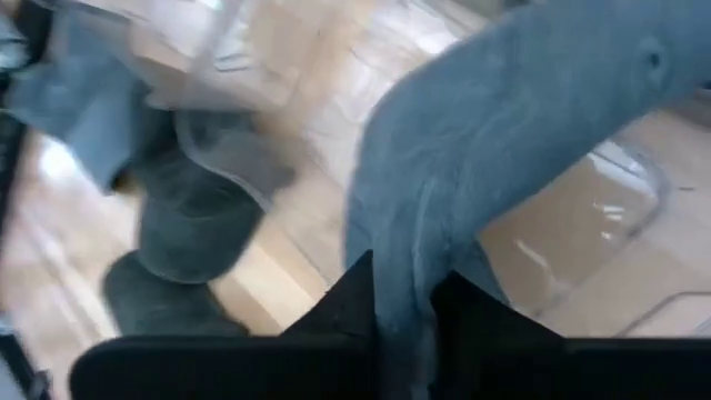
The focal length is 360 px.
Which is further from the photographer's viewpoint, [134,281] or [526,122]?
[134,281]

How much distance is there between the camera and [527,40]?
11.2 cm

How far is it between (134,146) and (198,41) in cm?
12.3

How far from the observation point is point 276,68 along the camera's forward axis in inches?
12.16

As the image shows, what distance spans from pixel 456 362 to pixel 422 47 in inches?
9.11

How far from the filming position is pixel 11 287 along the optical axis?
605 mm

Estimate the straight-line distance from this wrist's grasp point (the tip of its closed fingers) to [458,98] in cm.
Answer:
5.5

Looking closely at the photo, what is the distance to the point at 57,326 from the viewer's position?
54.1cm

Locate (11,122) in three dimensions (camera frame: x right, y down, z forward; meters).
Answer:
(-0.511, -0.119, 0.524)

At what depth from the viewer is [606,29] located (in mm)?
110

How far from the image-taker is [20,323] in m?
0.598

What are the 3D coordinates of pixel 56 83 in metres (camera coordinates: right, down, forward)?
(-0.336, -0.133, 0.395)

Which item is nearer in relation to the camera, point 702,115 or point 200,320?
point 702,115

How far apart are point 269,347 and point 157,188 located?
0.319 meters

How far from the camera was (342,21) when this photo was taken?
27.6cm

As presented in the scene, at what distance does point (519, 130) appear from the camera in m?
0.105

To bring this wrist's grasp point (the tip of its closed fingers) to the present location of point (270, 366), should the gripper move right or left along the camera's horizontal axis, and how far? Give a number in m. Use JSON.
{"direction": "left", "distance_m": 0.019}

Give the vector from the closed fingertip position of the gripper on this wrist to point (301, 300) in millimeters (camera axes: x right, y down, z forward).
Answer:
(-59, 67, 204)

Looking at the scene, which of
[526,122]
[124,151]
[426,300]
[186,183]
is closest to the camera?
[426,300]

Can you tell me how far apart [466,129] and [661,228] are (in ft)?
0.521

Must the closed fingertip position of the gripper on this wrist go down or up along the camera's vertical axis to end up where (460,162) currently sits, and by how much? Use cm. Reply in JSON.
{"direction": "up", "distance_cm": 3.0}

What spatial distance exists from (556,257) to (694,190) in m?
0.073

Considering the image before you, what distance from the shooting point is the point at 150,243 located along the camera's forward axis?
0.352m

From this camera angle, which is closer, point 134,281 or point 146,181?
point 146,181

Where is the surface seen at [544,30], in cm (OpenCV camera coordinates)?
(5.9, -5.4, 11.2)

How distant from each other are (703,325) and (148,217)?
418mm

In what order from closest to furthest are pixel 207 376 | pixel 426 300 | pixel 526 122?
pixel 207 376
pixel 426 300
pixel 526 122
